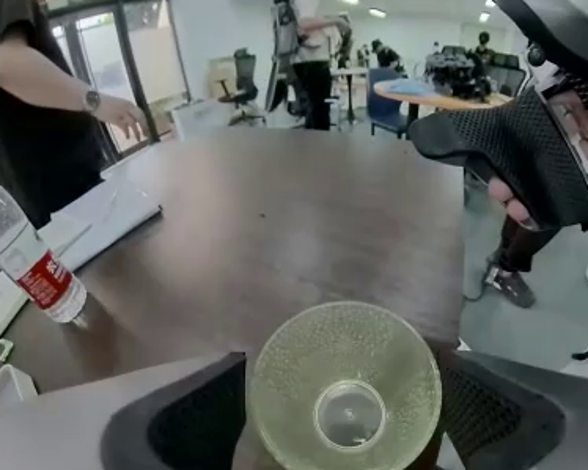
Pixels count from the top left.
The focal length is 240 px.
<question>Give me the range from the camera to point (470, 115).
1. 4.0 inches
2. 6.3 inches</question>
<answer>1. 4.0 inches</answer>
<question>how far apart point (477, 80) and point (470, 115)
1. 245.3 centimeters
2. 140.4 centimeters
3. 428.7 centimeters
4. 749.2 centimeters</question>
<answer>2. 140.4 centimeters</answer>
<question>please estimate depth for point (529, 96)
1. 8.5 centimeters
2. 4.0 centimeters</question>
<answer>1. 8.5 centimeters</answer>
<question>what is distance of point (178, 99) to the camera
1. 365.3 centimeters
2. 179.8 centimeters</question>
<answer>1. 365.3 centimeters</answer>
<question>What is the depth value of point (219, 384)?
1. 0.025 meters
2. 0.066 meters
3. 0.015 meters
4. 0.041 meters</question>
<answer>2. 0.066 meters</answer>
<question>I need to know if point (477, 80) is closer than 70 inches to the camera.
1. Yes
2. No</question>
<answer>1. Yes</answer>
